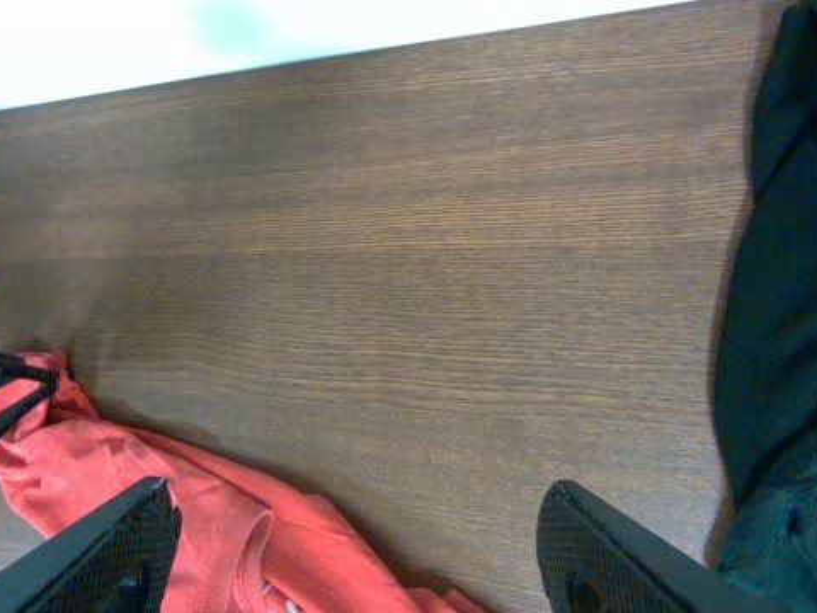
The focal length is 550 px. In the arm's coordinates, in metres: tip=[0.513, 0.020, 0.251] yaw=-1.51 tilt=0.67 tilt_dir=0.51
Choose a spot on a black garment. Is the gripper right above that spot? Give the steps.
Black garment: pixel (809, 411)
Where the gripper would land: (496, 430)
Gap right in the image: about 0.156 m
Gap up in the image: about 0.014 m
Image right, in the arm's axes = (cos(yaw), sin(yaw)) = (cos(-1.51), sin(-1.51)) = (0.061, -0.998)
Image up, in the arm's axes = (-sin(yaw), cos(yaw)) = (0.998, 0.061)
Move = gap right * image right + gap up * image up = 0.156 * (0.061, -0.998) + 0.014 * (0.998, 0.061) = (0.023, -0.155) m
Goal = tip + move = (0.513, 0.020) + (0.023, -0.155) = (0.536, -0.135) m
Distance to move = sqrt(0.023^2 + (-0.155)^2) = 0.157 m
Lined up (within 0.02 m)? 0.157 >= 0.02, so no
